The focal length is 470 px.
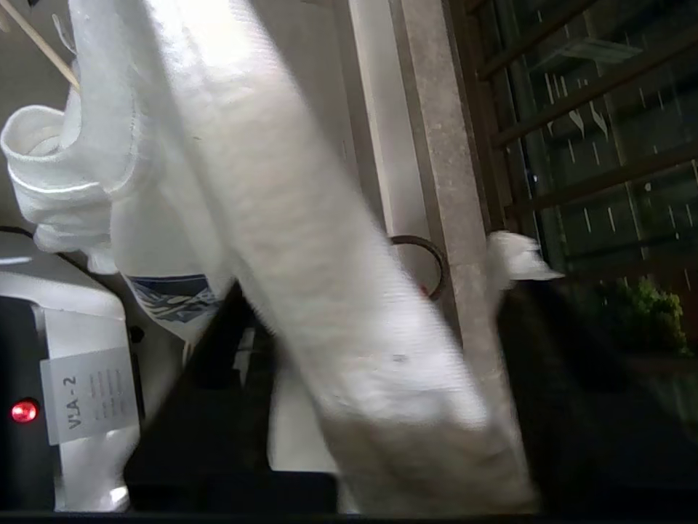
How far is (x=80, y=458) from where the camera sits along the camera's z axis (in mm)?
528

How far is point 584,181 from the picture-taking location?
26.98 inches

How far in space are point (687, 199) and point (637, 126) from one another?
0.382 ft

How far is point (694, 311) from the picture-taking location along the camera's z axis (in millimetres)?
578

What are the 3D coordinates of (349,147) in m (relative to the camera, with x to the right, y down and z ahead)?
(0.001, -0.250, 1.027)

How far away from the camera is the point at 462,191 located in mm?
790

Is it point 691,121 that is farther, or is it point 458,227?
point 458,227

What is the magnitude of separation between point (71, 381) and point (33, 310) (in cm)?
9.8

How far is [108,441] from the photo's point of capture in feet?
1.79

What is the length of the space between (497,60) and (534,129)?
147 mm

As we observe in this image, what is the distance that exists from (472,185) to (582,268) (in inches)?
8.69

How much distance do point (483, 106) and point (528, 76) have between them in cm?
8.4

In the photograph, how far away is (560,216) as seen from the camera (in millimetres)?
728

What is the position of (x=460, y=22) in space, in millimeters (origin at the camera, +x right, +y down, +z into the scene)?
(204, -437, 855)

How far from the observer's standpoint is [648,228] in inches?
24.43

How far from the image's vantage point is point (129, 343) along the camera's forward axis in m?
0.60

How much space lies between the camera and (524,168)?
0.78 meters

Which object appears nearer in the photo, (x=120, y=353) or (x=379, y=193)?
(x=120, y=353)

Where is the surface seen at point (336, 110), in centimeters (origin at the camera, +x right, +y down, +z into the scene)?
(-2.8, -33.4, 103.4)

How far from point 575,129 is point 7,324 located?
807 millimetres
